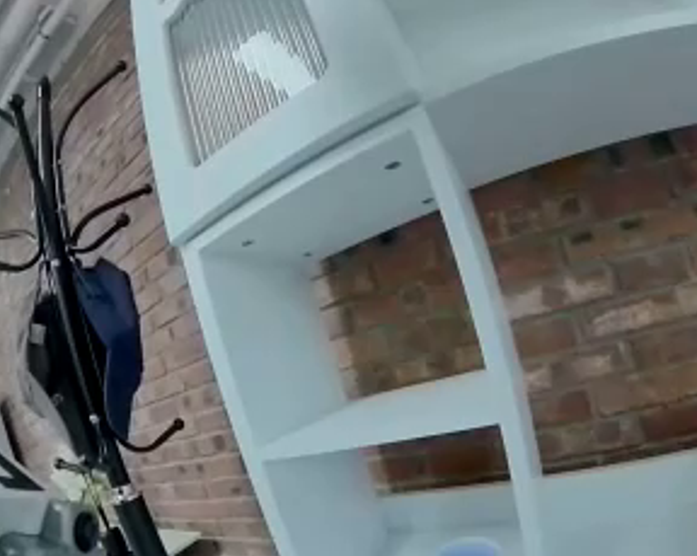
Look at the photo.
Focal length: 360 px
What's the depth to the spot at pixel x=424, y=71 in m? Answer in JSON.
Answer: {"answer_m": 0.295}
What's the depth to the spot at pixel x=499, y=368 in m? Answer in JSON.
Answer: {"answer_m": 0.251}
What's the depth to the spot at pixel x=148, y=380 in m? Answer in JSON.
Answer: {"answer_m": 0.914}
What's the depth to the spot at pixel x=127, y=102 in m? Answer in JSON.
Answer: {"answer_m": 1.006}
